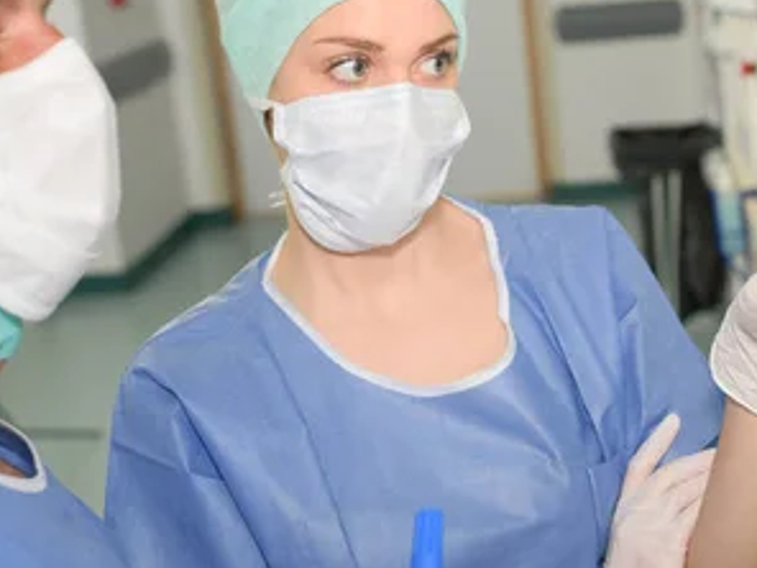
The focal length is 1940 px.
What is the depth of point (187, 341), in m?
1.400
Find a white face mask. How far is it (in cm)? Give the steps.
Position in the image: (366, 159)
Edge pixels: (290, 198), (464, 113)
Size in the image = sqrt((464 - 290)**2 + (198 - 113)**2) = 194 px
Real size ~ 14.1 cm
Distance = focal length * real size / size in the image = 1940 * 14.1 / 194 = 141.0 cm
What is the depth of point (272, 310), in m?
1.424
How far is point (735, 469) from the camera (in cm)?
137.2
